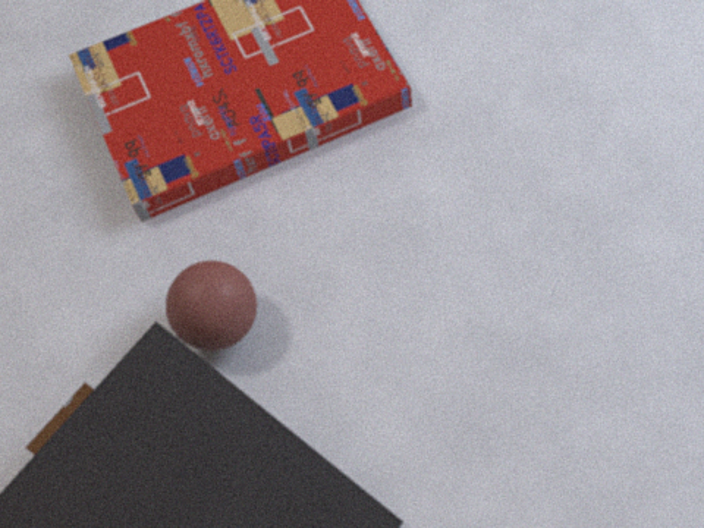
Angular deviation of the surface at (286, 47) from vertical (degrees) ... 90
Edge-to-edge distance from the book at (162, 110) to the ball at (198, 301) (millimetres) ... 68
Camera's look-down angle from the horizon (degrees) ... 63
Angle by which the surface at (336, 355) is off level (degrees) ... 0
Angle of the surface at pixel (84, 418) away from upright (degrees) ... 74
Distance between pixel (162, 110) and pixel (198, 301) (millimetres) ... 172
